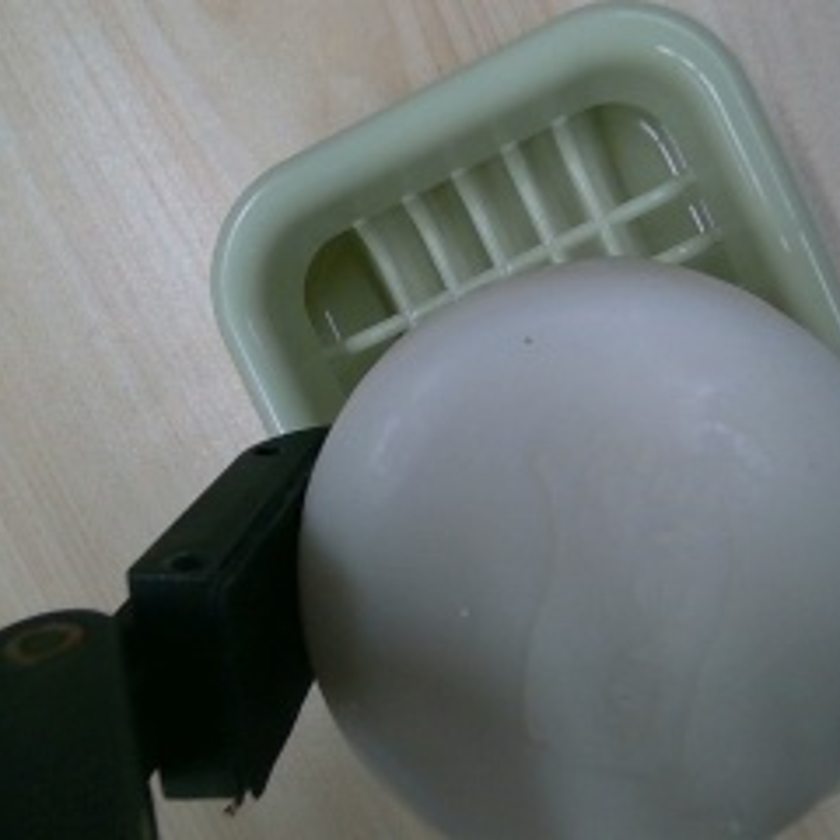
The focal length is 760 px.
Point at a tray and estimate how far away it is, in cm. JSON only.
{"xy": [302, 229], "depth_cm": 11.2}
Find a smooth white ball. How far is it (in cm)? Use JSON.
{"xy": [614, 540], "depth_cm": 6.7}
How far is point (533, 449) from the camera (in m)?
0.067
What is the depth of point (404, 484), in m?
0.069
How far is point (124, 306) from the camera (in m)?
0.147
